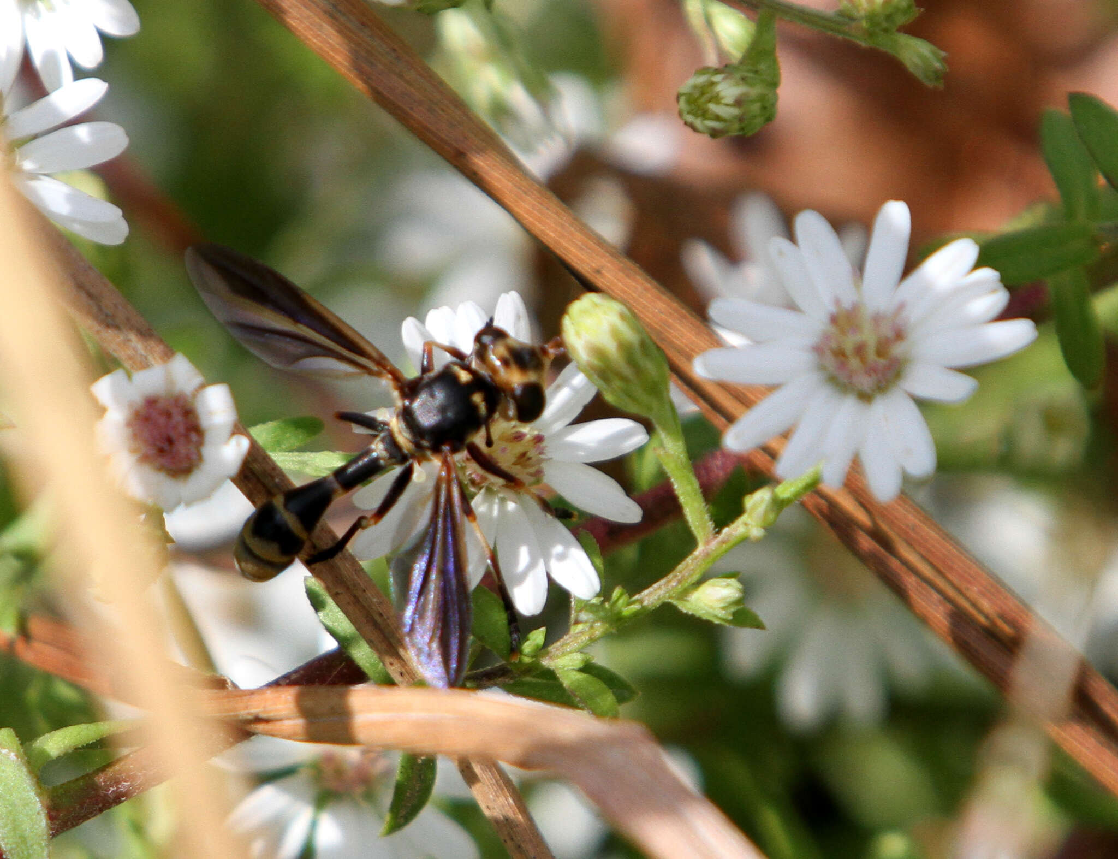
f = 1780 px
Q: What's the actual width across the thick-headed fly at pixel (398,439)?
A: 1.4 centimeters
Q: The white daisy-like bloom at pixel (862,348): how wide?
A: 1.1 centimeters
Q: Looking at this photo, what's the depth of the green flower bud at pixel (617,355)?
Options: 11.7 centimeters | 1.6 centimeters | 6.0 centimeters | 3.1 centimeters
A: 6.0 centimeters
